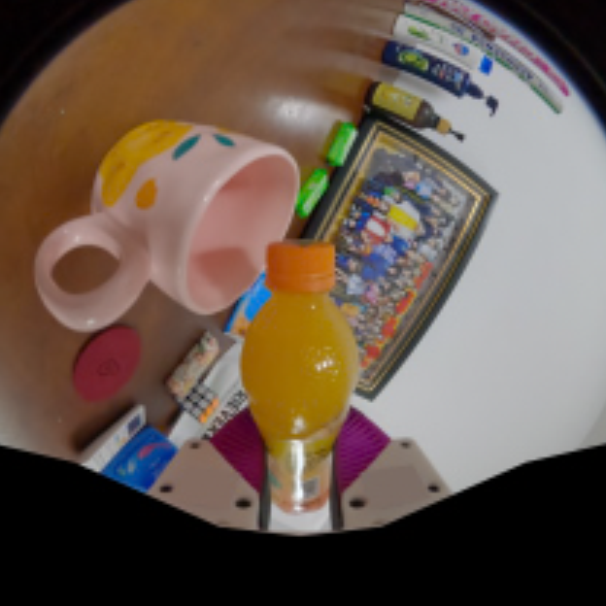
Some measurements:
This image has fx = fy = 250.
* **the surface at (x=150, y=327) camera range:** 0.230 meters
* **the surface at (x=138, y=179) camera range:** 0.083 meters
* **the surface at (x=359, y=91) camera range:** 0.330 meters
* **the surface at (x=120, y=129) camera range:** 0.088 meters
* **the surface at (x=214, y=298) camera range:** 0.135 meters
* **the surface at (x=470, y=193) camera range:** 0.442 meters
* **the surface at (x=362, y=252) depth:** 0.527 meters
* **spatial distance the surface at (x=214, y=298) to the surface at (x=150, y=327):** 0.148 meters
